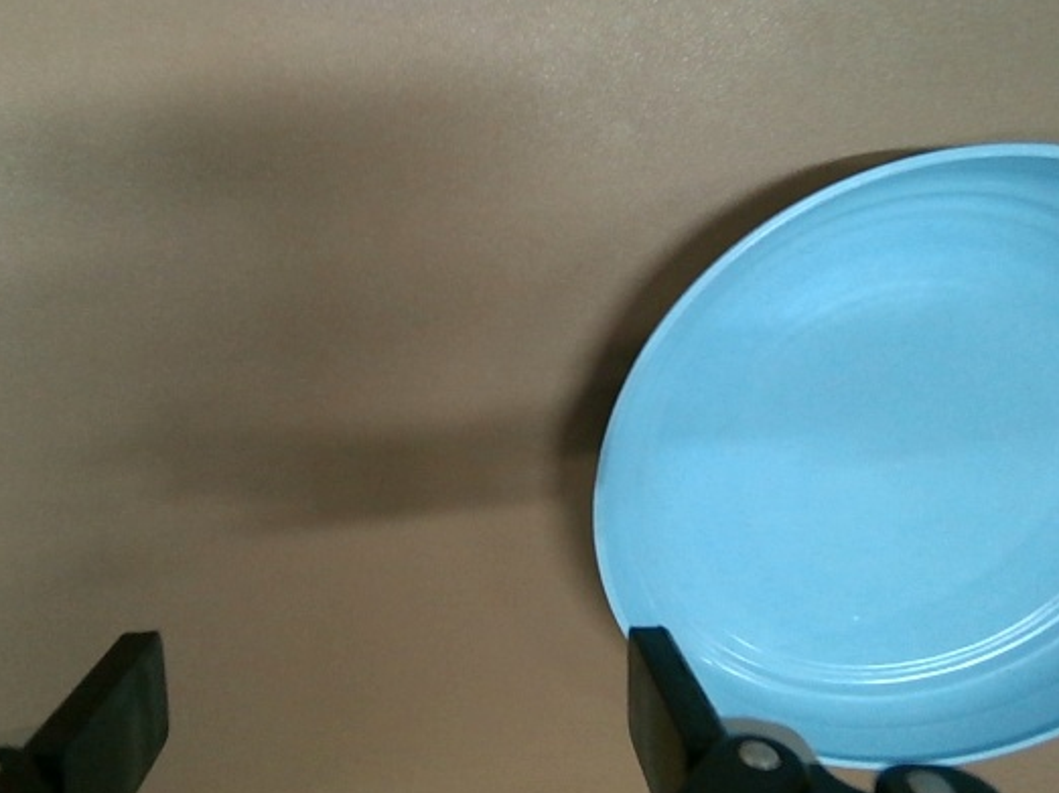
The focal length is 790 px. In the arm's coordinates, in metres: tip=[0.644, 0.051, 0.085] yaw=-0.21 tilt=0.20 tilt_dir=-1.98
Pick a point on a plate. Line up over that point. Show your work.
Plate: pixel (844, 481)
Going straight down, the gripper lands at: (424, 458)
Offset right in the picture ≈ 0.131 m
Offset up in the picture ≈ -0.007 m
Picture right, in the arm's axes = (cos(yaw), sin(yaw)) = (cos(-0.21), sin(-0.21)) = (0.978, -0.208)
Picture up, in the arm's axes = (-sin(yaw), cos(yaw)) = (0.208, 0.978)
Move = offset right · picture right + offset up · picture up = 0.131 · (0.978, -0.208) + (-0.007) · (0.208, 0.978) = (0.127, -0.034) m
New position = tip + move = (0.644, 0.051) + (0.127, -0.034) = (0.771, 0.017) m
Distance to move = √(0.127² + (-0.034)²) = 0.131 m
Lined up before the move (within 0.02 m)? 0.131 ≥ 0.02, so no
